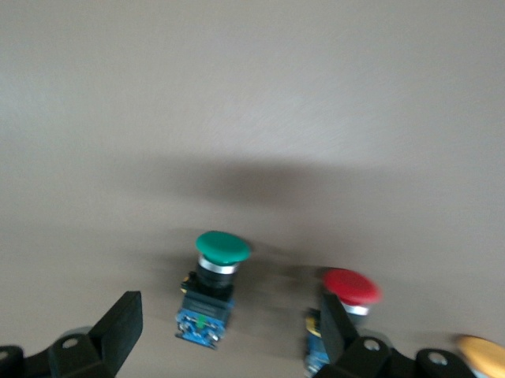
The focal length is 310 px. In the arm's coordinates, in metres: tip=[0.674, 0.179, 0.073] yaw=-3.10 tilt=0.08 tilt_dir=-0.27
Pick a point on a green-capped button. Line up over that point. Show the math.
Green-capped button: at (222, 248)
Spot straight below the gripper: (247, 258)
Error right in the image ≈ -0.015 m
Error up in the image ≈ 0.016 m
Image right, in the arm's axes = (cos(yaw), sin(yaw)) = (cos(-3.10), sin(-3.10)) = (-0.999, -0.042)
Image up, in the arm's axes = (-sin(yaw), cos(yaw)) = (0.042, -0.999)
Move = error right * image right + error up * image up = -0.015 * (-0.999, -0.042) + 0.016 * (0.042, -0.999) = (0.016, -0.015) m
New position = tip + move = (0.674, 0.179) + (0.016, -0.015) = (0.690, 0.164) m
Length of the move = sqrt(0.016^2 + (-0.015)^2) = 0.022 m
Lined up before moving (within 0.02 m)? 0.022 >= 0.02, so no
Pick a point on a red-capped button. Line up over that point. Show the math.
Red-capped button: at (353, 287)
Spot straight below the gripper: (247, 258)
Error right in the image ≈ 0.075 m
Error up in the image ≈ -0.012 m
Image right, in the arm's axes = (cos(yaw), sin(yaw)) = (cos(-3.10), sin(-3.10)) = (-0.999, -0.042)
Image up, in the arm's axes = (-sin(yaw), cos(yaw)) = (0.042, -0.999)
Move = error right * image right + error up * image up = 0.075 * (-0.999, -0.042) + (-0.012) * (0.042, -0.999) = (-0.075, 0.009) m
New position = tip + move = (0.674, 0.179) + (-0.075, 0.009) = (0.599, 0.188) m
Length of the move = sqrt((-0.075)^2 + 0.009^2) = 0.076 m
Lined up before moving (within 0.02 m)? 0.076 >= 0.02, so no
